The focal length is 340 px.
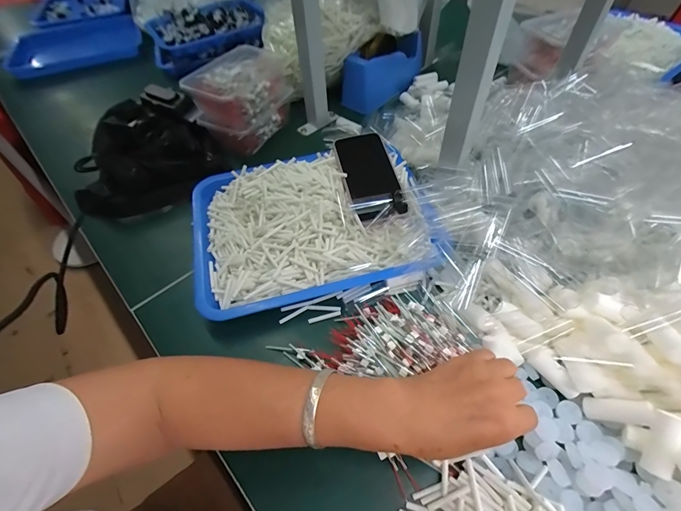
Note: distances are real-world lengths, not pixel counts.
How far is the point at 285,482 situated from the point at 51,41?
3.141 ft

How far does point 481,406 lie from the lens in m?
0.261

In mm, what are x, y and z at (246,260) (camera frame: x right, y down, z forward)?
(-123, 7, 449)

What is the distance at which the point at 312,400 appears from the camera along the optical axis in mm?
269

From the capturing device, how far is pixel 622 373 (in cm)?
34.0

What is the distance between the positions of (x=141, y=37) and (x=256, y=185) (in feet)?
1.654

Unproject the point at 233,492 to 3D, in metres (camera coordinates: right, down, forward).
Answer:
(-0.132, 0.293, 0.425)

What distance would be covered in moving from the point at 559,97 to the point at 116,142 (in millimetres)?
667

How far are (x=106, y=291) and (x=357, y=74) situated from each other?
49.73 inches

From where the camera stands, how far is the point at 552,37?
0.631m

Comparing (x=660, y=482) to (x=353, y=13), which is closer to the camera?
(x=660, y=482)

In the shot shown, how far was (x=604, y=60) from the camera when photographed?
66.1 centimetres

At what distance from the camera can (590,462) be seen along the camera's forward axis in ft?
0.981

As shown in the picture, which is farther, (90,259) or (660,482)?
(90,259)

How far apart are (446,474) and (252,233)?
34.8 centimetres

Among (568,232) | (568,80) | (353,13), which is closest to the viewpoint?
(568,232)

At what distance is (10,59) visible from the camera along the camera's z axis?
2.258 feet

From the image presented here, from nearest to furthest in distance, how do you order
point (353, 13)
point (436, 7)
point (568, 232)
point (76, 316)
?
1. point (568, 232)
2. point (353, 13)
3. point (436, 7)
4. point (76, 316)

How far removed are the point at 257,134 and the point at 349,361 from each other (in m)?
0.410

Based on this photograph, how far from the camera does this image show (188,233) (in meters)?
0.518

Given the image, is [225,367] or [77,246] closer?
[225,367]

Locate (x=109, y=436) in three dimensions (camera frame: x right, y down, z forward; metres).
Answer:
(-0.169, 0.132, 0.251)

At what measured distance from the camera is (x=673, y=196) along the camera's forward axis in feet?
1.336
